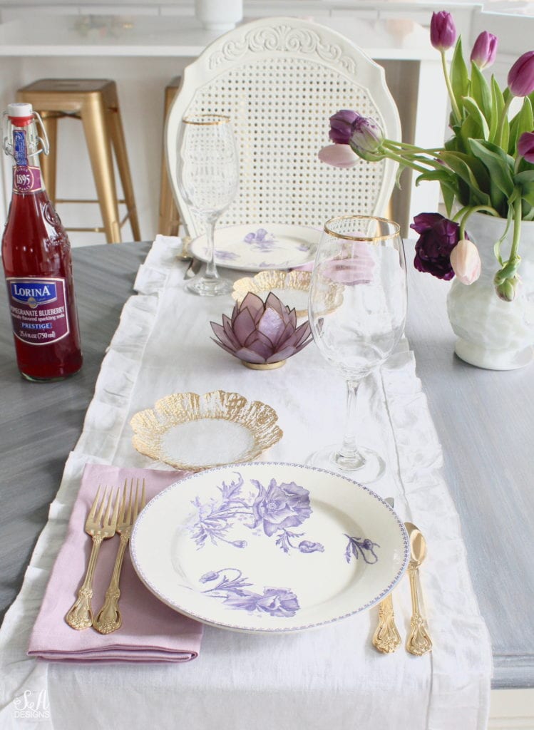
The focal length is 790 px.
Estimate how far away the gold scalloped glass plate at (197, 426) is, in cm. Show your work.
Edges: (132, 438), (279, 423)
Physical size ≈ 13.4 cm
Size in pixels = √((279 − 132)² + (438 − 423)²) = 148 px
Depth = focal length × physical size / size in pixels = 790 × 13.4 / 148 = 71.5 cm
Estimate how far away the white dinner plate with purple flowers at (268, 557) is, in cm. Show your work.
Edges: (129, 547), (408, 547)
Physical size ≈ 19.2 cm
Size in pixels = 408 − 129 = 279 px
Depth = focal length × physical size / size in pixels = 790 × 19.2 / 279 = 54.4 cm
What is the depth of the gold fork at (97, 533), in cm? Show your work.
Edges: (108, 487), (78, 630)
Physical size ≈ 10.2 cm
Size in pixels = √((108 − 78)² + (630 − 487)²) = 146 px
Depth = focal length × physical size / size in pixels = 790 × 10.2 / 146 = 55.2 cm
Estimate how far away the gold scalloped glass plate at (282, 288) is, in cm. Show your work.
Edges: (233, 288), (308, 294)
Physical size ≈ 10.0 cm
Size in pixels = √((308 − 233)² + (294 − 288)²) = 75 px
Depth = focal length × physical size / size in pixels = 790 × 10.0 / 75 = 105.3 cm
